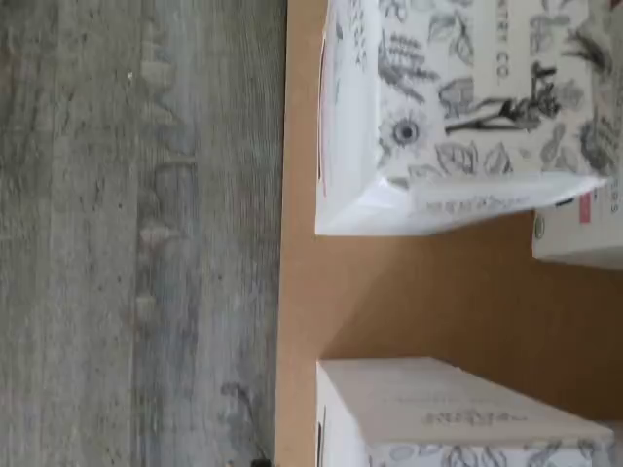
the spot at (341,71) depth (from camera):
0.21m
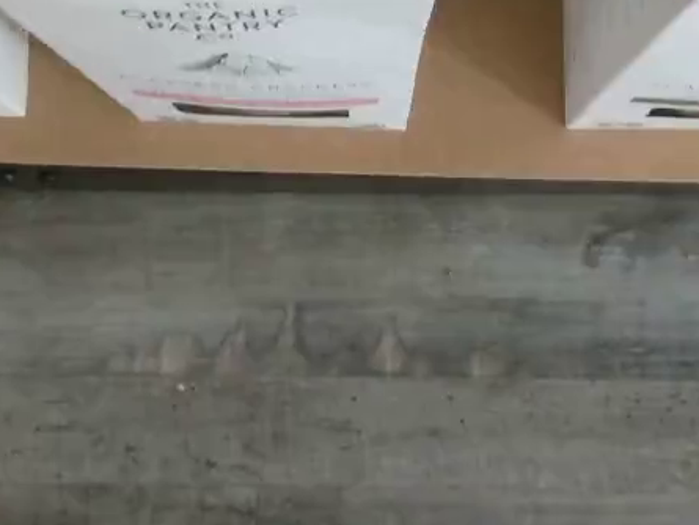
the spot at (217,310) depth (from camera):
0.49m
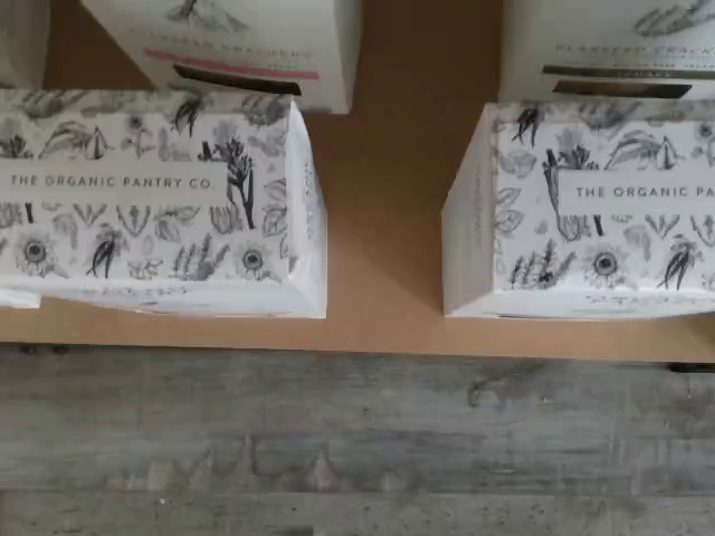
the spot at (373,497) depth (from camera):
0.45m
